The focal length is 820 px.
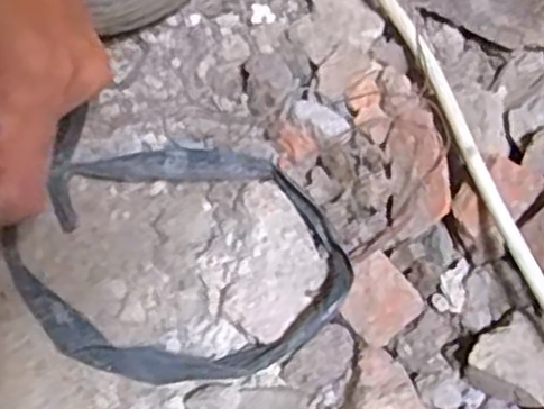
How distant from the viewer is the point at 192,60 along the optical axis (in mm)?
463

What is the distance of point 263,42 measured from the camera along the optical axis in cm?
46.5

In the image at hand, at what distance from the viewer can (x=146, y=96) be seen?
0.457 metres

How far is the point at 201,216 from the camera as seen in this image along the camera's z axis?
427 millimetres

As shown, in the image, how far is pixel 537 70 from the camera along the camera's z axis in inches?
17.36

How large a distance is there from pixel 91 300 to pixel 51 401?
50 mm

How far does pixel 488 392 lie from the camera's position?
0.398 metres

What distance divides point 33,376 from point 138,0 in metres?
0.193

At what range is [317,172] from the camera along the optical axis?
16.90 inches

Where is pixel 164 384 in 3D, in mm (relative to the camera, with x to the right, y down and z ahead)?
(-49, 85, 398)

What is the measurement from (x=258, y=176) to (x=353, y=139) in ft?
0.177

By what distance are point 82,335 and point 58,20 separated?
0.158 meters

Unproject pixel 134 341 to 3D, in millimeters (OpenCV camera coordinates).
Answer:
(-64, 66, 413)

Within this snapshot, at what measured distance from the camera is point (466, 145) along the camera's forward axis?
403mm

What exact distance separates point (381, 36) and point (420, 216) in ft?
0.347

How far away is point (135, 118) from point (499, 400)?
0.783 ft

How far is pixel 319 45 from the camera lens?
17.72 inches

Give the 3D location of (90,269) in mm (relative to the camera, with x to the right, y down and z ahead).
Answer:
(-86, 32, 426)
